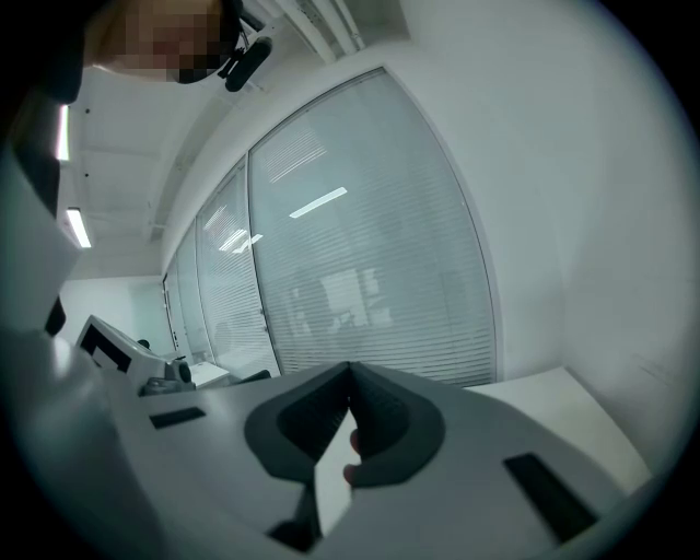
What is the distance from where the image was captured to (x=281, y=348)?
832 millimetres

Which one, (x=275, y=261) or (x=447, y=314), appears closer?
(x=447, y=314)

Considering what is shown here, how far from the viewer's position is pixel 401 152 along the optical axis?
529mm

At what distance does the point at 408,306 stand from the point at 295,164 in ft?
2.830

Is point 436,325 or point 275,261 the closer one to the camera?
point 436,325

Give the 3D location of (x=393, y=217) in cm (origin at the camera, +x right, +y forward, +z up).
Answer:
(14.9, 56.1, 21.9)

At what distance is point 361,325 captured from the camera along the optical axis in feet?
2.077

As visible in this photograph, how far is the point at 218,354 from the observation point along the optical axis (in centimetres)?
120.8

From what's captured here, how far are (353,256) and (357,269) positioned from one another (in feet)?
0.172

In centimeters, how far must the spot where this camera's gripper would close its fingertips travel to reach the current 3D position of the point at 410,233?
52.5

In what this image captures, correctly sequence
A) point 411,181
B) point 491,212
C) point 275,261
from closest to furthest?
point 491,212, point 411,181, point 275,261

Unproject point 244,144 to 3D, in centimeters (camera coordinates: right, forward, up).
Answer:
(-83.4, 94.4, 104.1)

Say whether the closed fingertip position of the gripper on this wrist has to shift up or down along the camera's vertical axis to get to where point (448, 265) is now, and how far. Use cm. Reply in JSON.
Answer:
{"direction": "up", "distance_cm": 9.6}

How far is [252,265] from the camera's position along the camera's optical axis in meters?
0.886

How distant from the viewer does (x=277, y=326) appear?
83.2cm

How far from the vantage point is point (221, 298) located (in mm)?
1085

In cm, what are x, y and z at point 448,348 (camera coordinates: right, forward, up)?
(33.9, 50.1, -24.4)

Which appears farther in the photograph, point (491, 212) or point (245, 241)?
point (245, 241)

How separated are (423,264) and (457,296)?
157 millimetres

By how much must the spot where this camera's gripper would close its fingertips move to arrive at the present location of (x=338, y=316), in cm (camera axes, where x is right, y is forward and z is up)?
(-4.6, 56.6, -10.6)

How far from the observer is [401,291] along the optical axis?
0.563 metres

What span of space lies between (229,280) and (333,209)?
3.022 feet

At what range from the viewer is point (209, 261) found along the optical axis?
3.805 ft

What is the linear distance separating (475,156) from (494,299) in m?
0.486

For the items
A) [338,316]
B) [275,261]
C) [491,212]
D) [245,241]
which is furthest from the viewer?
[245,241]

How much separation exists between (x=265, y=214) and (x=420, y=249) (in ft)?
2.692

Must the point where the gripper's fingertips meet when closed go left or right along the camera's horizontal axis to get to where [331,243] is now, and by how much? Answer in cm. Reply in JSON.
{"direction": "left", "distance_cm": 7.3}
